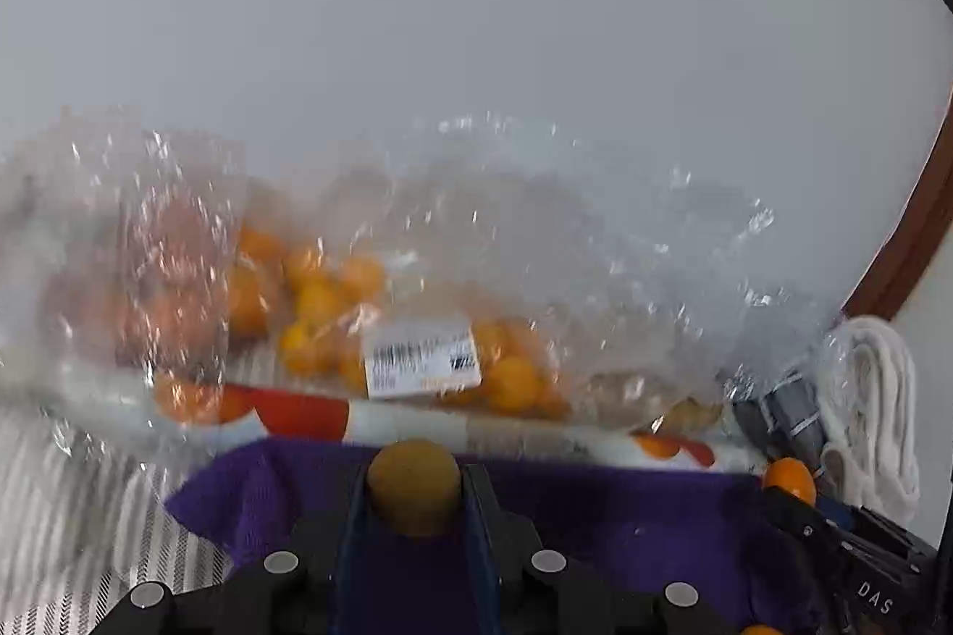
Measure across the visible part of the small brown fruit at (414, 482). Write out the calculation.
Physical span ≈ 2.7 cm
Edges: (402, 440), (430, 536)
Span in the image = √((430 - 402)² + (536 - 440)²) = 100 px
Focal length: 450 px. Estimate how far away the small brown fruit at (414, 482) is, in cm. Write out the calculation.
Distance from the camera = focal length · physical span / span in the image = 450 · 2.7 / 100 = 12.2 cm
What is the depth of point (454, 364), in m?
0.224
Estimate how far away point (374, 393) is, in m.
0.214
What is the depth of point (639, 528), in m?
0.216
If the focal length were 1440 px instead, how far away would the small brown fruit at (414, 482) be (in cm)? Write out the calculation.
Distance from the camera = focal length · physical span / span in the image = 1440 · 2.7 / 100 = 38.9 cm
